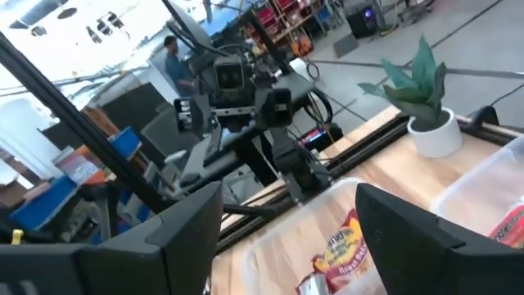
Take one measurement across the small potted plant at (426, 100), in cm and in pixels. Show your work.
True span ≈ 23.3 cm
Opposite edges: (395, 65), (462, 141)
Apparent span = sqrt((462 - 395)^2 + (141 - 65)^2) = 101 px
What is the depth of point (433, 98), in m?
0.553
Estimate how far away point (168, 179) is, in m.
3.687
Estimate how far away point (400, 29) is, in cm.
443.6
